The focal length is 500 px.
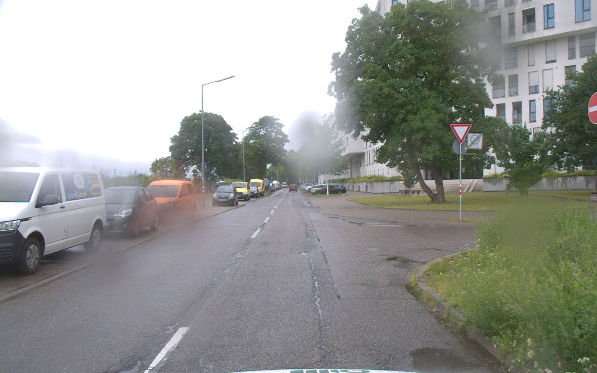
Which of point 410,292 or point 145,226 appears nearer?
point 410,292

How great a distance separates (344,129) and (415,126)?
512cm

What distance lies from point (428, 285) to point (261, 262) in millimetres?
3632

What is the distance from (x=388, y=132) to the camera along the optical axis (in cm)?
3078

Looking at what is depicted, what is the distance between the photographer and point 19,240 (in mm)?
8890

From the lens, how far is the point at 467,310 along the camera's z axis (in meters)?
4.86

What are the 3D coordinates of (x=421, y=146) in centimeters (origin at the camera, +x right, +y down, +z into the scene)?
(721, -216, 3077)

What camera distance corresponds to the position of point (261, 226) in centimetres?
1876

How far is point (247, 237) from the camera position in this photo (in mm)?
15050

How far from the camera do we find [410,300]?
688 centimetres

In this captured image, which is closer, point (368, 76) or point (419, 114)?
point (419, 114)

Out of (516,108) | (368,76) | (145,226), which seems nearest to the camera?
(145,226)

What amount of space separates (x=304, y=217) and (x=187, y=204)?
18.5 feet

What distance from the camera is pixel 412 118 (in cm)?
2781

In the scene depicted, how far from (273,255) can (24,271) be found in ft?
15.9

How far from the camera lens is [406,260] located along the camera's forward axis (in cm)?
1023

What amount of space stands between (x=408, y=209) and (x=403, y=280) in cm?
1837

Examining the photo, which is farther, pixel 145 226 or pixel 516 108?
pixel 516 108

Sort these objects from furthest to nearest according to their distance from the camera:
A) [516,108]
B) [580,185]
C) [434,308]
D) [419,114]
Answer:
[516,108], [580,185], [419,114], [434,308]

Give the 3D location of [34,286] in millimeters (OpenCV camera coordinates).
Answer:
(-4482, 1630, 8356)

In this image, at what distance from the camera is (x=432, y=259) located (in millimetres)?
10037

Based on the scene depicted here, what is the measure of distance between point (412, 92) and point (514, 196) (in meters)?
10.7

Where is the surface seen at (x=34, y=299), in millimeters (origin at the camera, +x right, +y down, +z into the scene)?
(-3938, 1620, 7355)
